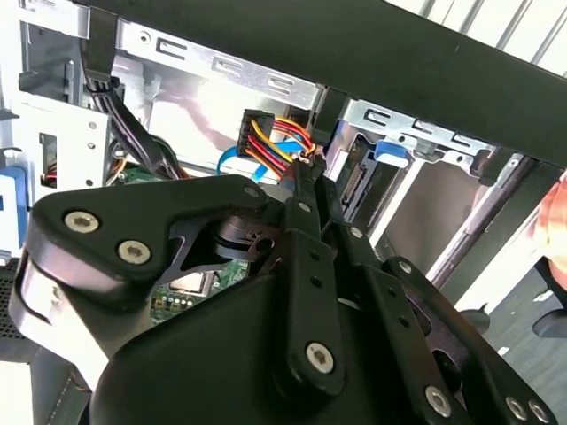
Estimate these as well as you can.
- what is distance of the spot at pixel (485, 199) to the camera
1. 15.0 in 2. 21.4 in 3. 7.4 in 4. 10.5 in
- 3. 7.4 in
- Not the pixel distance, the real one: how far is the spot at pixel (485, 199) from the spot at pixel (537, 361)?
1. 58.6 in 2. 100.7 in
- 2. 100.7 in
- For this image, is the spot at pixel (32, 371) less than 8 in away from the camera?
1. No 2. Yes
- 1. No
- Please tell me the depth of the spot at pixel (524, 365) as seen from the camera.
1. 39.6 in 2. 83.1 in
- 2. 83.1 in
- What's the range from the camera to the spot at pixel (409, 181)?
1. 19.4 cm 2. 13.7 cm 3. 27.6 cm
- 1. 19.4 cm
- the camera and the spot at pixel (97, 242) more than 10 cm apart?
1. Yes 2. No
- 2. No
